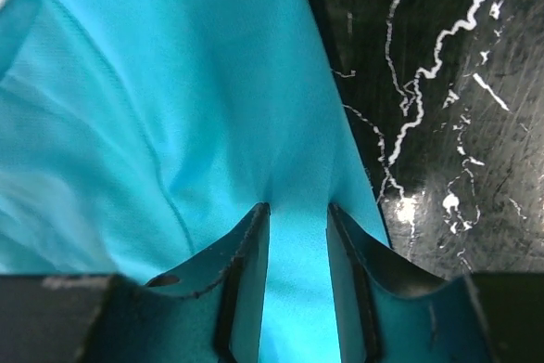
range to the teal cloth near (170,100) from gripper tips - 6.6 centimetres.
